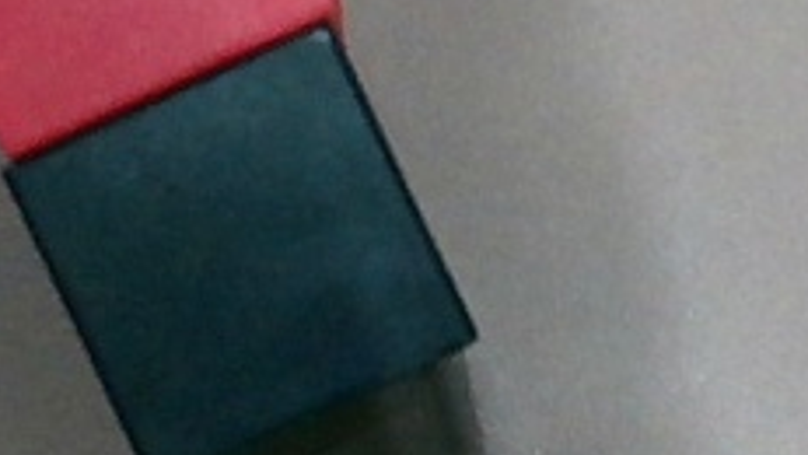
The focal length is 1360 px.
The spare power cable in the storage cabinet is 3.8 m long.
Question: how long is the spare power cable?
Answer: 3.8 m

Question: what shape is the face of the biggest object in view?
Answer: It's roughly square, tilted in the frame.

Question: Would you mind estimating how wide the black cube at x=239, y=257 is (meters)? No need to be exact.
Answer: around 0.03 meters

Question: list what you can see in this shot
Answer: A dark teal block and part of a red block, on a plain grey surface.

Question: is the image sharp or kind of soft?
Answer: It's soft and grainy, with little fine detail.

